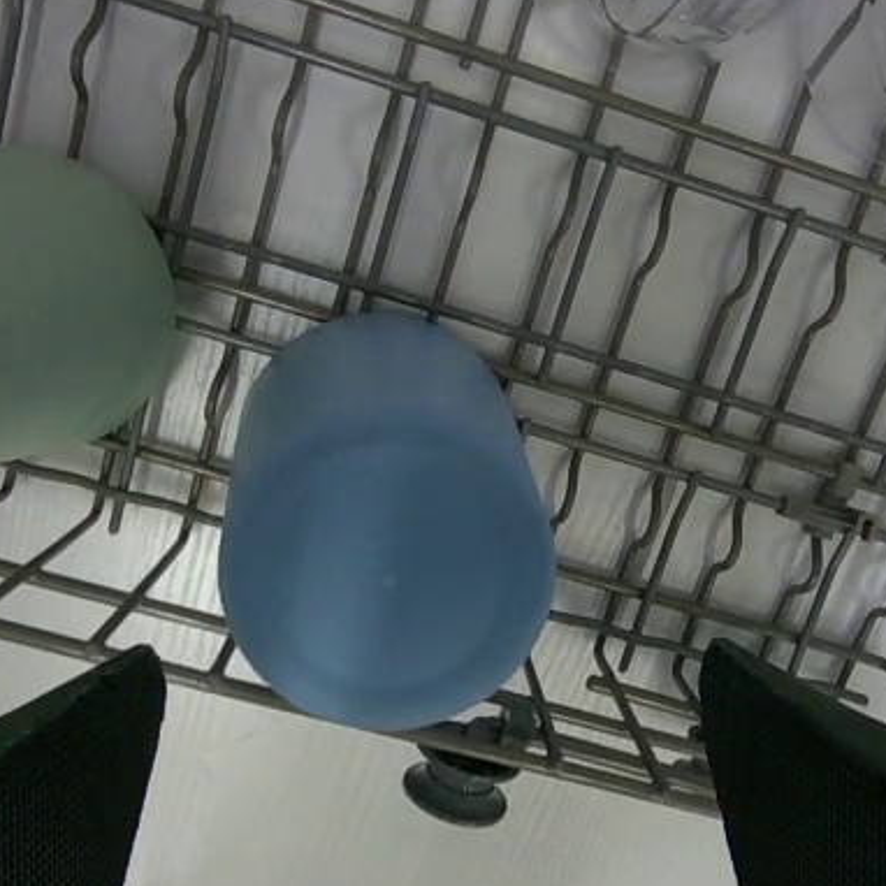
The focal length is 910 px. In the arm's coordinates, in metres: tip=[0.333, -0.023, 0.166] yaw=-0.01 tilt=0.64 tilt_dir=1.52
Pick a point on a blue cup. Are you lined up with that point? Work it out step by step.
Blue cup: at (386, 555)
Spot straight below the gripper: (422, 633)
Gap right in the picture ≈ -0.005 m
Gap up in the picture ≈ 0.015 m
Picture right, in the arm's axes = (cos(yaw), sin(yaw)) = (cos(-0.01), sin(-0.01)) = (1.000, -0.010)
Picture up, in the arm's axes = (-sin(yaw), cos(yaw)) = (0.010, 1.000)
Move = gap right × picture right + gap up × picture up = -0.005 × (1.000, -0.010) + 0.015 × (0.010, 1.000) = (-0.005, 0.015) m
New position = tip + move = (0.333, -0.023) + (-0.005, 0.015) = (0.328, -0.008) m
Length of the move = √((-0.005)² + 0.015²) = 0.016 m
Lined up (within 0.02 m)? 0.016 < 0.02, so yes
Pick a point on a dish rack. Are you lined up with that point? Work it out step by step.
Dish rack: at (701, 439)
Spot straight below the gripper: (422, 633)
Gap right in the picture ≈ 0.093 m
Gap up in the picture ≈ 0.017 m
Picture right, in the arm's axes = (cos(yaw), sin(yaw)) = (cos(-0.01), sin(-0.01)) = (1.000, -0.010)
Picture up, in the arm's axes = (-sin(yaw), cos(yaw)) = (0.010, 1.000)
Move = gap right × picture right + gap up × picture up = 0.093 × (1.000, -0.010) + 0.017 × (0.010, 1.000) = (0.093, 0.016) m
New position = tip + move = (0.333, -0.023) + (0.093, 0.016) = (0.426, -0.007) m
Length of the move = √(0.093² + 0.016²) = 0.094 m
Lined up (within 0.02 m)? 0.094 ≥ 0.02, so no
